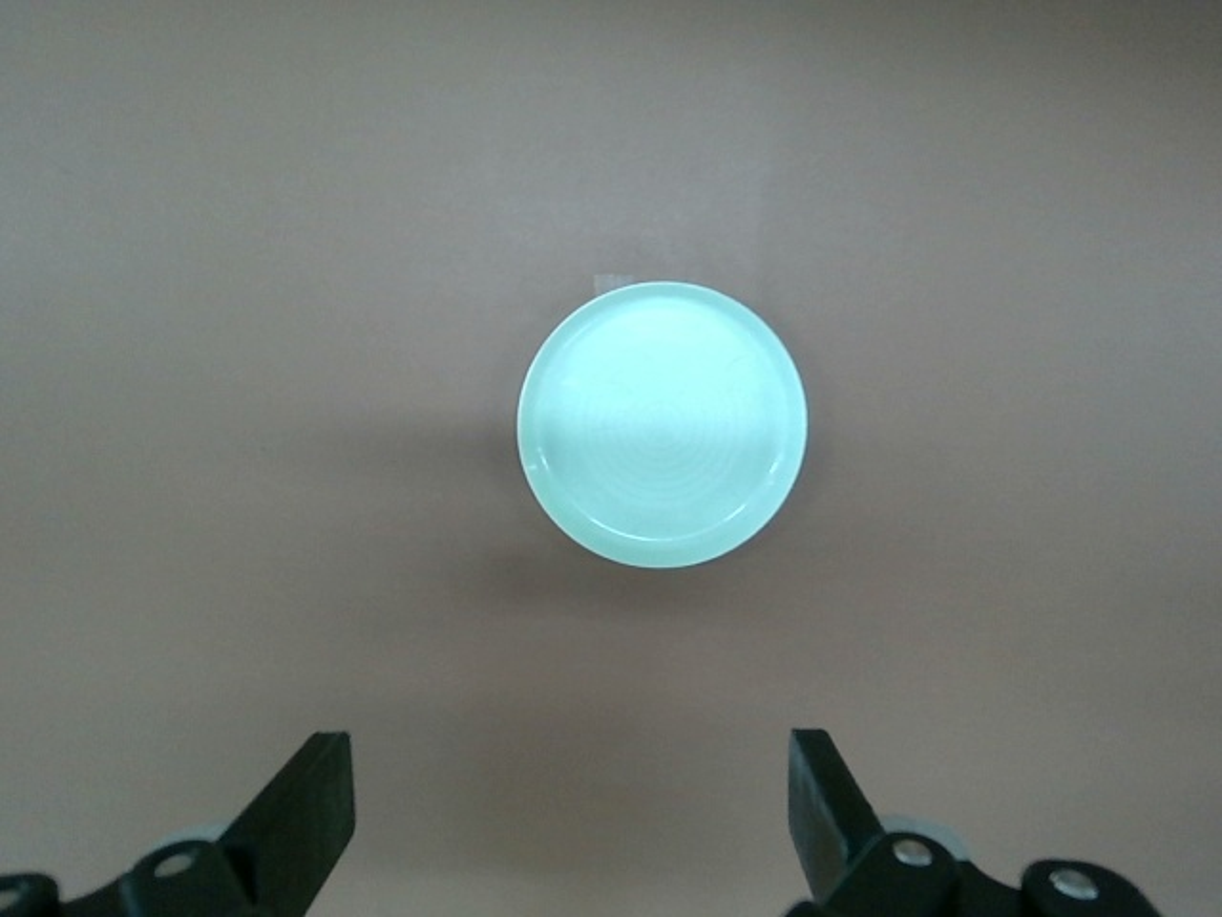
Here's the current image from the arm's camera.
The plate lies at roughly 48.3 centimetres from the camera.
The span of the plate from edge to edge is 18.6 centimetres.
